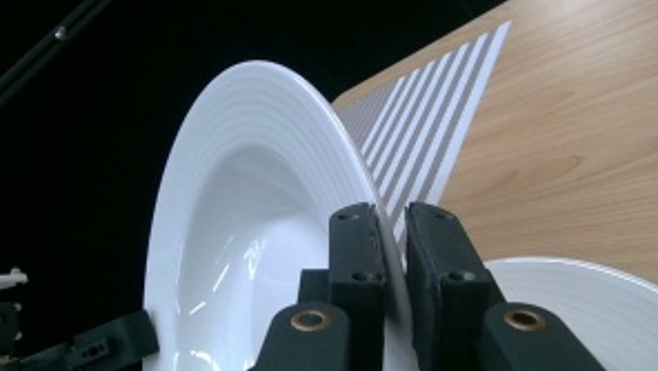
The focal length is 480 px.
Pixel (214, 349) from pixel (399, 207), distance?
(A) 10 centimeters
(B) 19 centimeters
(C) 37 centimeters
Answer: (B) 19 centimeters
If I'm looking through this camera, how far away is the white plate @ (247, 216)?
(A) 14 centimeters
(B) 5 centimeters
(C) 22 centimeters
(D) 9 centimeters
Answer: (C) 22 centimeters
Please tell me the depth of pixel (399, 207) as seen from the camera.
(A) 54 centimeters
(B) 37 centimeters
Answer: (B) 37 centimeters
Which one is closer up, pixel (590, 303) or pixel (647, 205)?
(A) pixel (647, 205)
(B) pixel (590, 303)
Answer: (B) pixel (590, 303)
